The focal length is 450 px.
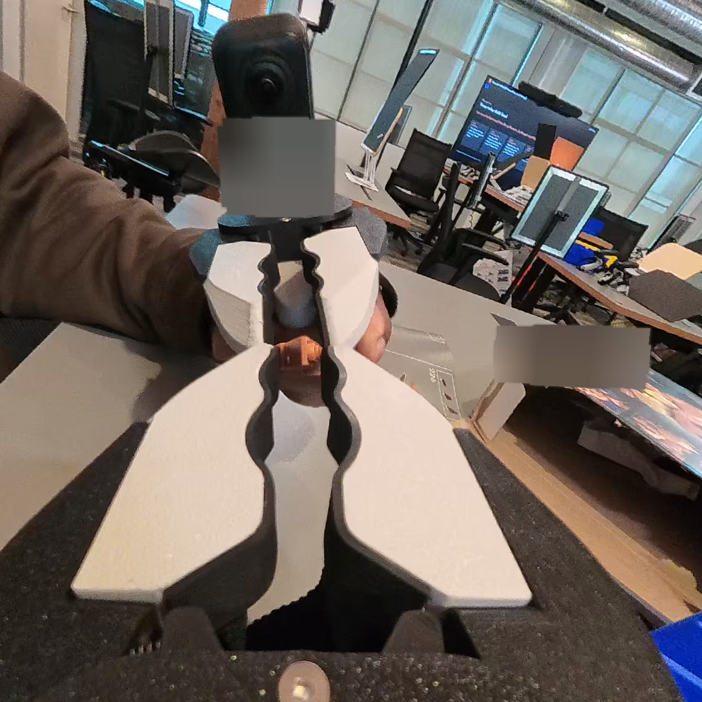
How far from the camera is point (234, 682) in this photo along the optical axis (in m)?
0.047

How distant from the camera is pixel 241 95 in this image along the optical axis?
0.220 meters

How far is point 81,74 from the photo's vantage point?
3509mm

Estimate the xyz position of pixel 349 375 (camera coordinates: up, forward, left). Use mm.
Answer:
(-7, 113, 1)

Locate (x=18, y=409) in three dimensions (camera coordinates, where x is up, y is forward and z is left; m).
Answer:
(-0.036, 0.249, 0.201)

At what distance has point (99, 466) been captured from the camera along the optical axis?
78 millimetres

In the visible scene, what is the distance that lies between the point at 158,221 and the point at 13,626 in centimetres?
36.5

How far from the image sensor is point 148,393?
0.308m

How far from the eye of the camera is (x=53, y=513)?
67 mm

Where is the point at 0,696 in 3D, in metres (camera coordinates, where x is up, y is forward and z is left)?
(-0.040, 0.045, 0.041)

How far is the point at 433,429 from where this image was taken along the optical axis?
3.80 inches

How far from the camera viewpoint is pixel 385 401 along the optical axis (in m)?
0.104

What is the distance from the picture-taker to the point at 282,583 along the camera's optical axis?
0.747 ft
